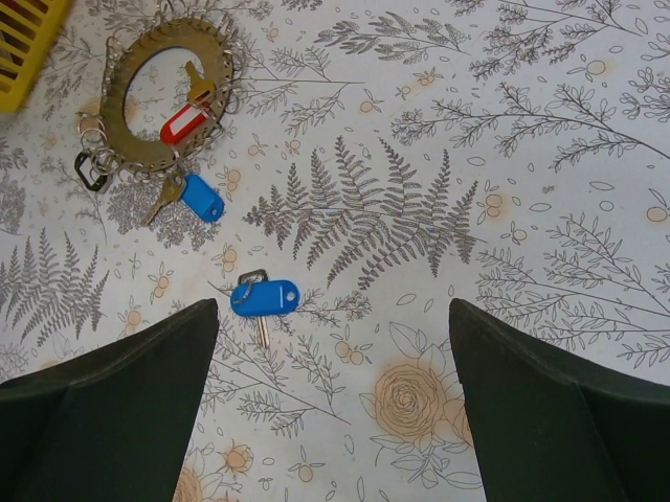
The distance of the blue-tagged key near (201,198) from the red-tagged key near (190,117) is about 7 centimeters.
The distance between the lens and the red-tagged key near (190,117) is 32 centimeters.
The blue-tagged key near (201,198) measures 2 centimeters across.
